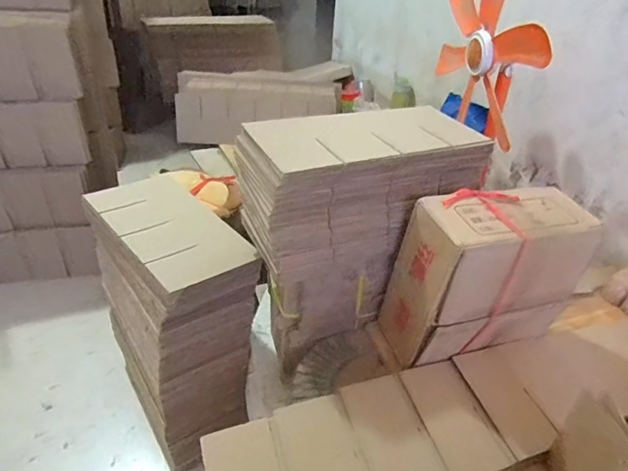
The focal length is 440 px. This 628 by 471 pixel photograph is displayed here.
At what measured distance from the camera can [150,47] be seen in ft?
6.237

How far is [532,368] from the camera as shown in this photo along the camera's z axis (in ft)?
2.275

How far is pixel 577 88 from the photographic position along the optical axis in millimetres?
1168

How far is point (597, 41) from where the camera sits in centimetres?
107.7

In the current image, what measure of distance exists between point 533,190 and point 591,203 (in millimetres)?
534

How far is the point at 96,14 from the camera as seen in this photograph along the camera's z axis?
1.627m

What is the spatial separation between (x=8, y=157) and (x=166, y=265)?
2.406 ft

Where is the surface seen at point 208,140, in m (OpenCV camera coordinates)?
(-0.374, -0.341, 1.624)

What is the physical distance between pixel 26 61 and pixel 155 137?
997mm

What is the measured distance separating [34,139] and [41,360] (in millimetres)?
552

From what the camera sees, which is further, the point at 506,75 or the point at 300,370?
the point at 506,75

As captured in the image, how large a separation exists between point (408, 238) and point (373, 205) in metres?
0.075

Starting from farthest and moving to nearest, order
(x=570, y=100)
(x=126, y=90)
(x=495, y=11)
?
(x=126, y=90)
(x=570, y=100)
(x=495, y=11)

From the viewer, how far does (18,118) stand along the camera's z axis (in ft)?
3.749

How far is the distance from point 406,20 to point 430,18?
124 millimetres

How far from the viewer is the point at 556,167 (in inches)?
46.99

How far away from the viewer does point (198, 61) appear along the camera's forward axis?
1.978m

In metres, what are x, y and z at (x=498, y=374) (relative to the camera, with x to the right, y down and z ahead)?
(0.292, 0.219, 0.675)

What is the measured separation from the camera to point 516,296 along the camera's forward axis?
64.1 centimetres

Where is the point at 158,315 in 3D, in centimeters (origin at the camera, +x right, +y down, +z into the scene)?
(-24.2, 12.6, 71.3)

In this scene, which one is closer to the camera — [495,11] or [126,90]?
[495,11]

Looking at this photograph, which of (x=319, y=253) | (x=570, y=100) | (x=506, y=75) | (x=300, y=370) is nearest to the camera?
(x=319, y=253)

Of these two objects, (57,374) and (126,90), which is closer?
(57,374)
